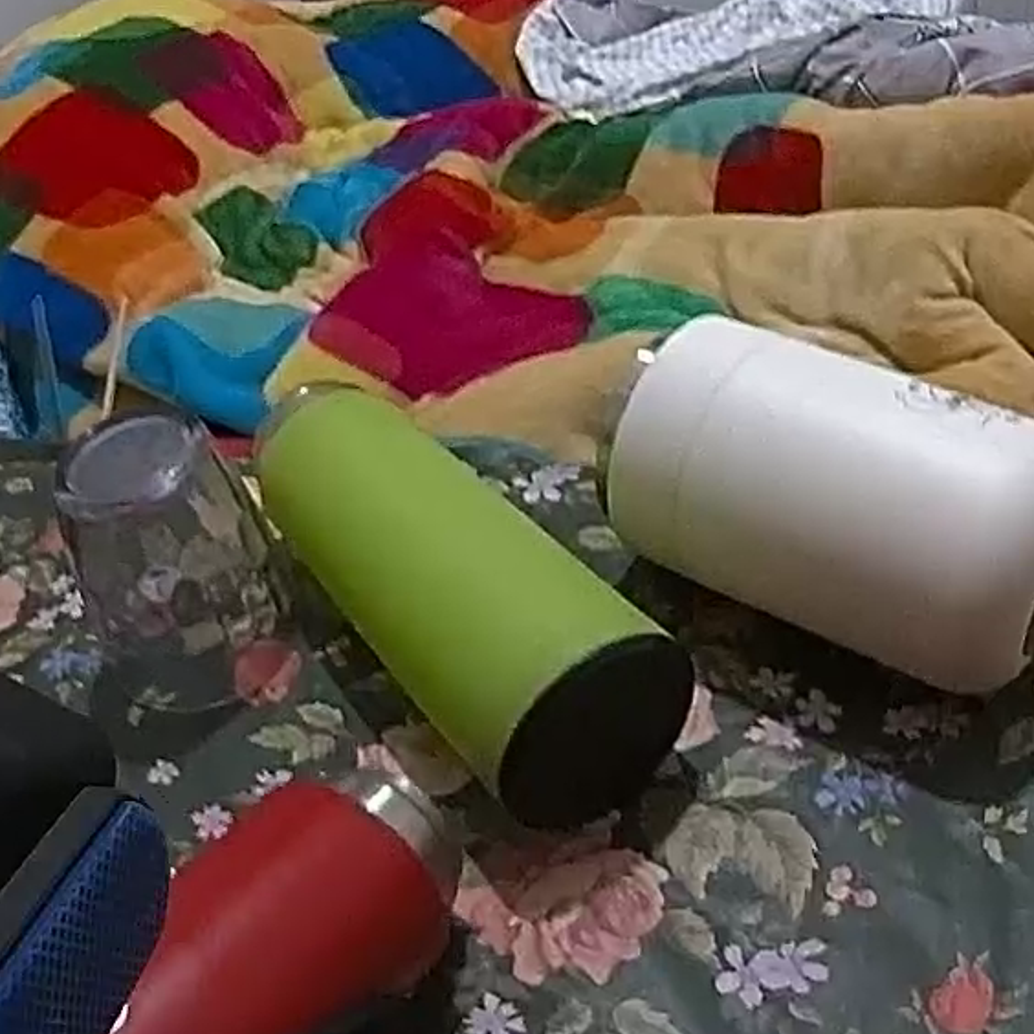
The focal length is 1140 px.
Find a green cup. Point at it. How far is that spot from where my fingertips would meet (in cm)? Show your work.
Where the fingertips would meet: pixel (639, 800), depth ≈ 12.9 cm
Green cup: pixel (519, 653), depth ≈ 28.7 cm
Ahead = object depth − fingertip depth = 28.7 − 12.9 = 15.8 cm
Right of the fingertips ≈ -2.9 cm
Down from the fingertips ≈ 0.6 cm
Total distance = √(ahead² + right² + down²) = √(15.8² + (-2.9)² + 0.6²) = 16.1 cm
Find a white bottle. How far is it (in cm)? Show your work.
Pixel: (846, 495)
Edges: (795, 624), (891, 368)
Size in the image = √((891 − 795)² + (624 − 368)²) = 273 px
Physical size ≈ 7.9 cm
Depth = focal length × physical size / size in the image = 1140 × 7.9 / 273 = 33.0 cm
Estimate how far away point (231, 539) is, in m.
0.34
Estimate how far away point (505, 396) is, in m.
0.61
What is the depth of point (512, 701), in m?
0.28
